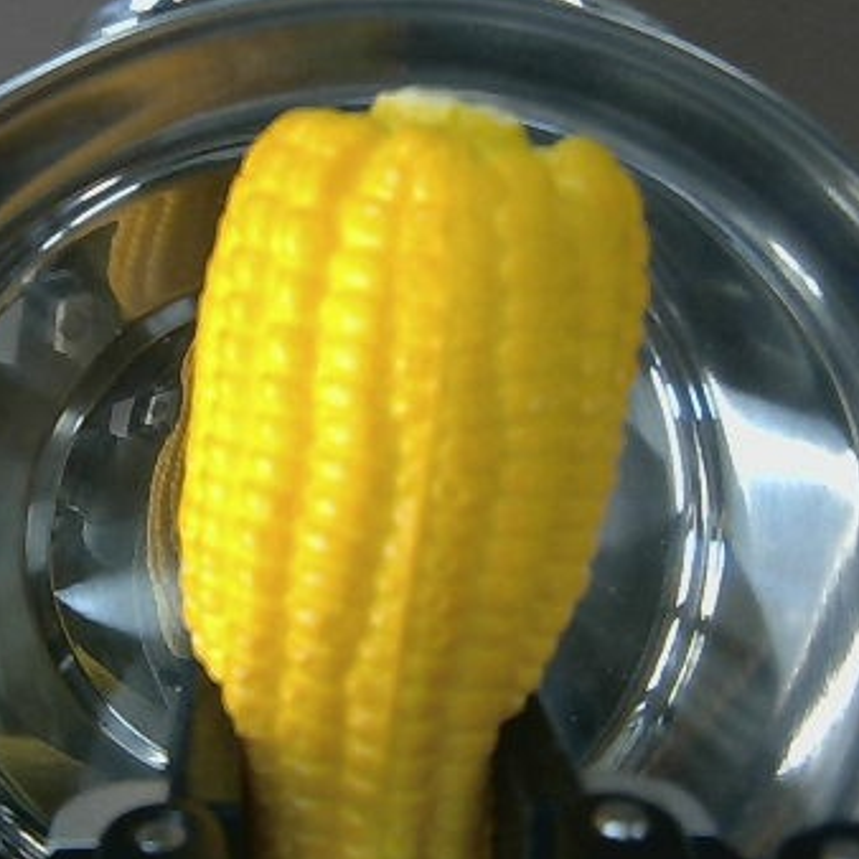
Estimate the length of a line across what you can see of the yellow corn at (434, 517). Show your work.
Actual span ~ 4.9 cm
Opposite edges: (181, 477), (595, 543)
Span in the image = sqrt((595 - 181)**2 + (543 - 477)**2) = 419 px
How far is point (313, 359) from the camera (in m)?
0.128
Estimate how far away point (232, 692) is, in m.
0.135
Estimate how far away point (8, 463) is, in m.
0.263
